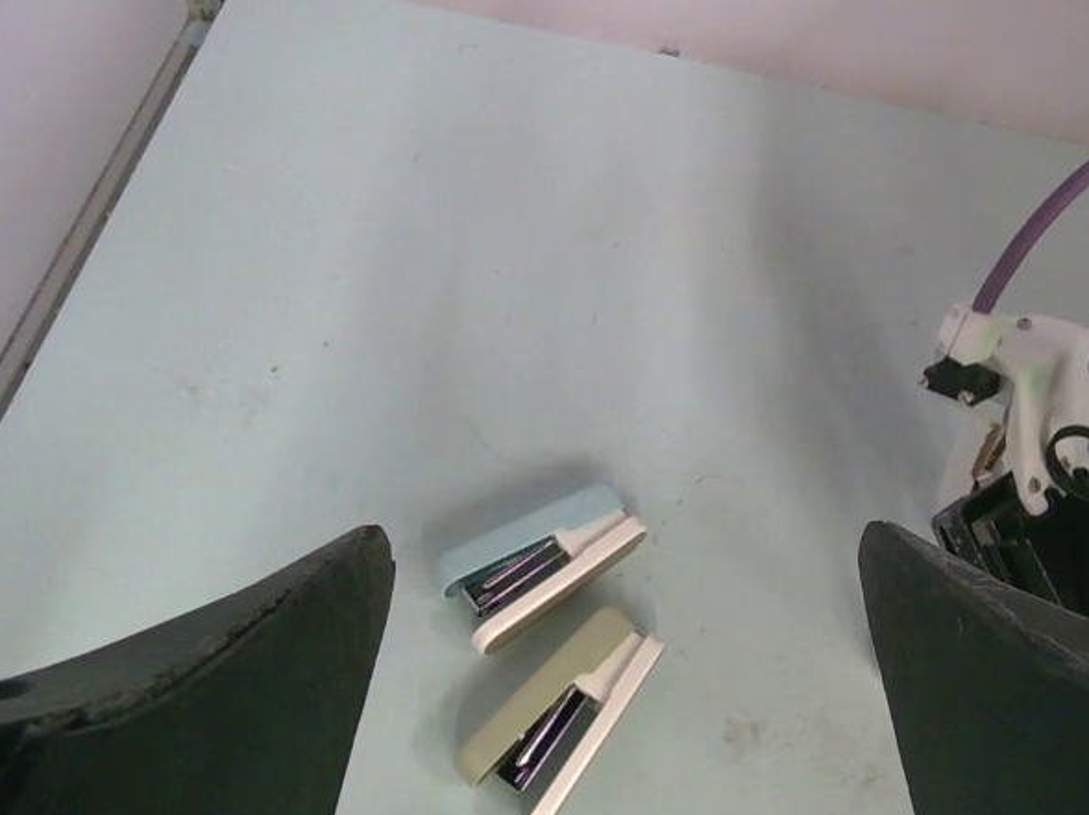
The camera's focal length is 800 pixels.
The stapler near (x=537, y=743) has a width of 4.4cm.
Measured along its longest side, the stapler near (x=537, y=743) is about 9.0cm.
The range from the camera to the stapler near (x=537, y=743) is 35.1cm.
